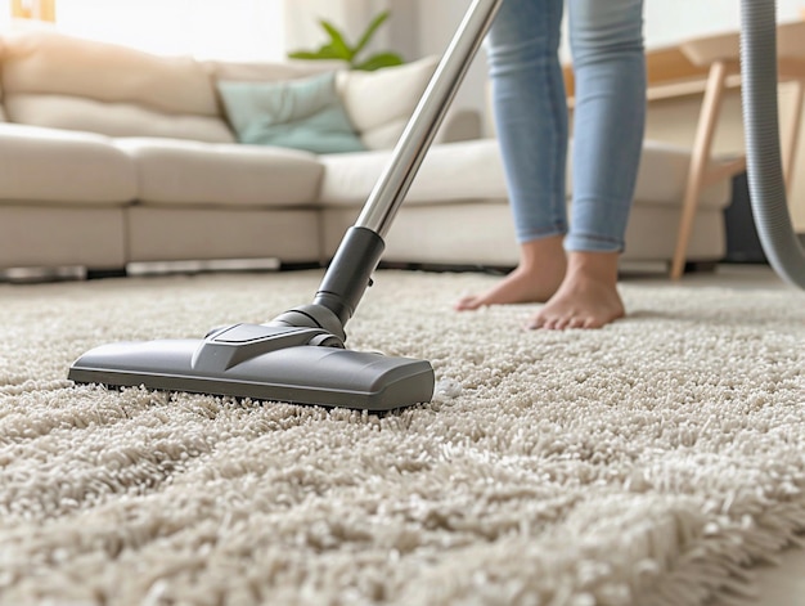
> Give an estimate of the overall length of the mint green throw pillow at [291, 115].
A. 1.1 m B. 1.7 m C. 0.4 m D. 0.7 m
C
